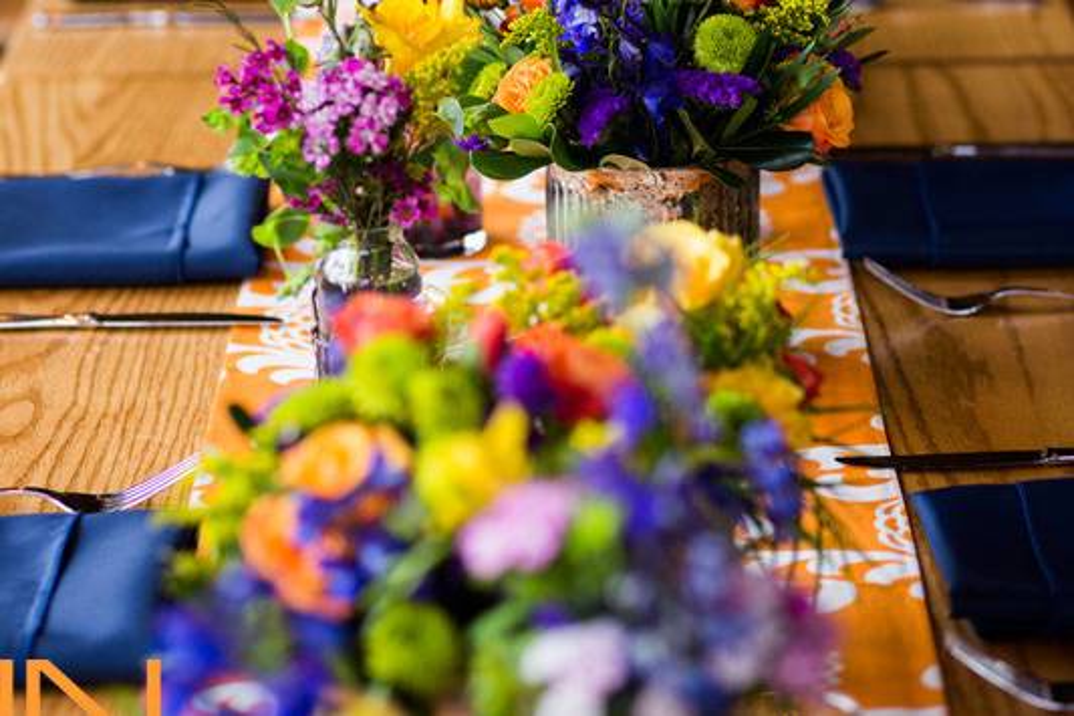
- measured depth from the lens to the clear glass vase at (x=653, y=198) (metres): 1.42
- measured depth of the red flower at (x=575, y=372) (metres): 0.98
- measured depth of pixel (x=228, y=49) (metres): 2.06
